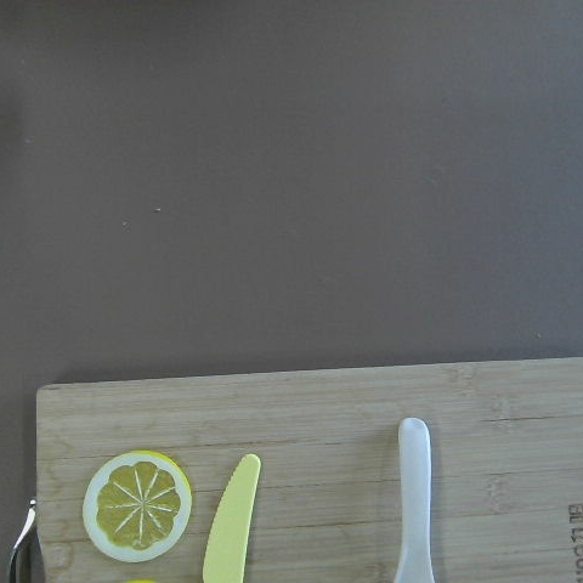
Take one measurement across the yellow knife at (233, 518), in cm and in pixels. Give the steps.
True size ≈ 1.9 cm
Edges: (215, 516), (249, 521)
Apparent size = √((249 − 215)² + (521 − 516)²) = 34 px
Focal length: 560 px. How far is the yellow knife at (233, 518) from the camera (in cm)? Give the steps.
Distance = focal length × true size ÷ apparent size = 560 × 1.9 ÷ 34 = 31.3 cm
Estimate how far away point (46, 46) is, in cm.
35.6
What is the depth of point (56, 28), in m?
0.357
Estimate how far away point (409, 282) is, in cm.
35.3
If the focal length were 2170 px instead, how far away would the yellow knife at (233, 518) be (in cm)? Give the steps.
Distance = focal length × true size ÷ apparent size = 2170 × 1.9 ÷ 34 = 121.3 cm
